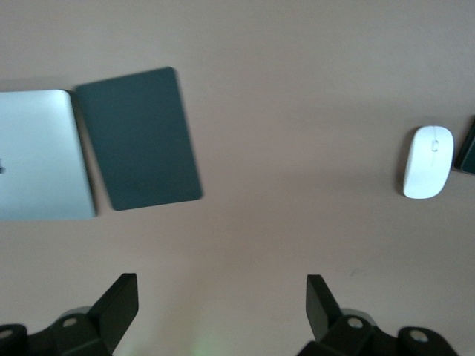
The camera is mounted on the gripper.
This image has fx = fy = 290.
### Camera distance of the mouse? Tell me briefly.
Its depth is about 16.4 inches.

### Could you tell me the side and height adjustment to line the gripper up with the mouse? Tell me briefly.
11.2 inches to the right and 2.7 inches up, then it's aligned.

